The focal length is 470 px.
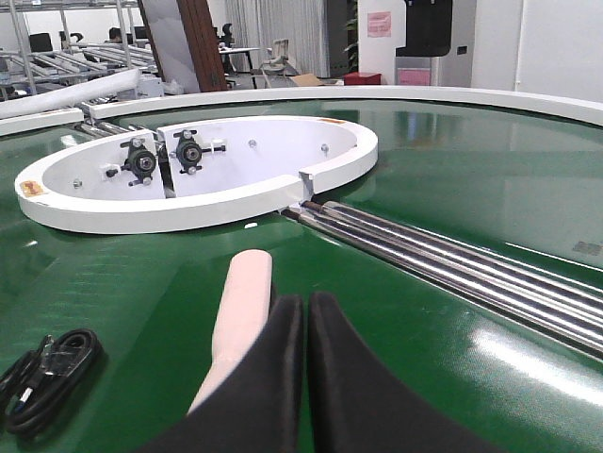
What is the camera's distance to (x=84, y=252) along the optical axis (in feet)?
1.90

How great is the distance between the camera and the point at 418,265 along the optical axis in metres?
0.49

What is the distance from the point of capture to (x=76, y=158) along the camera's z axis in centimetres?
90.9

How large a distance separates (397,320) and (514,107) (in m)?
0.99

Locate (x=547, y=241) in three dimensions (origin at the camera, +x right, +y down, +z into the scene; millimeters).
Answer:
(276, 34, 530)

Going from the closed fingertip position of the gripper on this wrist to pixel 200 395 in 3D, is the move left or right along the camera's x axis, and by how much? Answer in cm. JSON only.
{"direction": "left", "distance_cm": 5.6}

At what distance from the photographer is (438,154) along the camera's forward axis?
2.911 ft

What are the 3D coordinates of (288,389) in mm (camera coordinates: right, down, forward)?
(-2, 29, 76)

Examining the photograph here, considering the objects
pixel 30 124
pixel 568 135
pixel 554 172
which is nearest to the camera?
pixel 554 172

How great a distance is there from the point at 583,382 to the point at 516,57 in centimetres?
335.0

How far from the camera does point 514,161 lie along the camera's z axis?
2.655 ft

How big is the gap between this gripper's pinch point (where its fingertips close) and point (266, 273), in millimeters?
273

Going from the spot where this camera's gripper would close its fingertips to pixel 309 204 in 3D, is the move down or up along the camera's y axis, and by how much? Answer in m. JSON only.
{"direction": "up", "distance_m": 0.039}

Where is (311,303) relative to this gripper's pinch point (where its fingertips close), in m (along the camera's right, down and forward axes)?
(0.002, -0.006, 0.003)

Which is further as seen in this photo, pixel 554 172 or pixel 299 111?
pixel 299 111

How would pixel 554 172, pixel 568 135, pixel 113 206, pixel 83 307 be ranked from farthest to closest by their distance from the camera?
pixel 568 135, pixel 554 172, pixel 113 206, pixel 83 307

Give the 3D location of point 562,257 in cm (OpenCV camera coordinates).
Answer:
(27.1, 4.9, 49.3)

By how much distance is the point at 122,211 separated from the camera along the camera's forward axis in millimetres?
599

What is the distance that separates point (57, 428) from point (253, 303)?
0.16m

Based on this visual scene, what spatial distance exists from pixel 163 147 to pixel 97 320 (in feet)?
2.27

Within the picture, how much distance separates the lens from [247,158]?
3.755 feet

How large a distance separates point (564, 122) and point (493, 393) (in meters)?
0.90

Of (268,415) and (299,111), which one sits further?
(299,111)

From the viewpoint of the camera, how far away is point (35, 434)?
1.043 feet

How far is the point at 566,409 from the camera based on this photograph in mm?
306

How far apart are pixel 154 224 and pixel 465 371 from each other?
415mm

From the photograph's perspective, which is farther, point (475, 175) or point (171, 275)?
point (475, 175)
